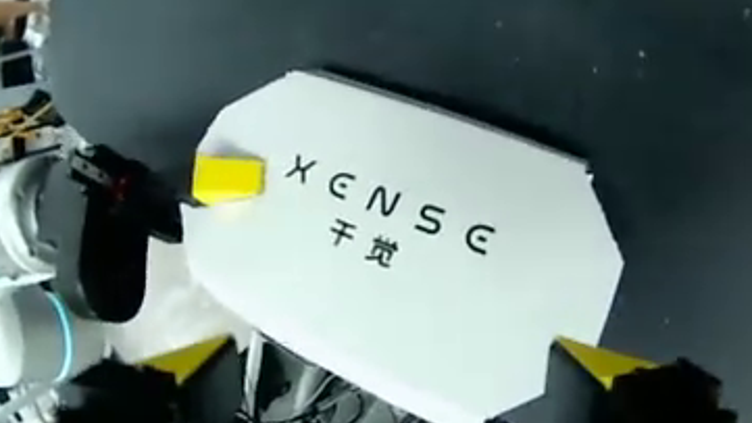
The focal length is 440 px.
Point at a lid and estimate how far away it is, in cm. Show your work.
Position in the image: (415, 246)
Opposite edges: (346, 380), (448, 113)
Size in pixels = √((448 − 346)² + (380 − 113)²) = 286 px
True size ≈ 16.1 cm
Distance = focal length × true size ÷ size in pixels = 440 × 16.1 ÷ 286 = 24.8 cm
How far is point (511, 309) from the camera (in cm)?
20.5
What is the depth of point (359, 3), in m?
0.292
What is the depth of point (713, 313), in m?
0.231
